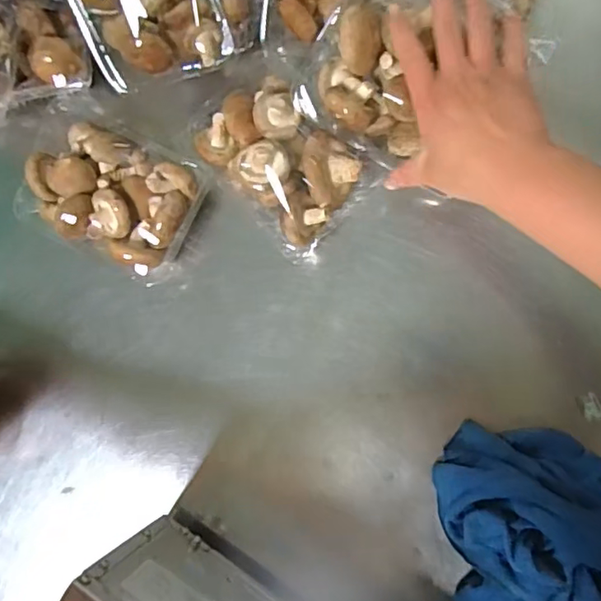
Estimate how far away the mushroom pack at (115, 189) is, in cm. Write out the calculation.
Edge pixels: (27, 157), (187, 235)
Actual span ≈ 17.2 cm
Apparent span = √((187 − 27)² + (235 − 157)²) = 178 px
Focal length ≈ 550 px
Depth = focal length × actual span ÷ apparent span = 550 × 17.2 ÷ 178 = 53.1 cm
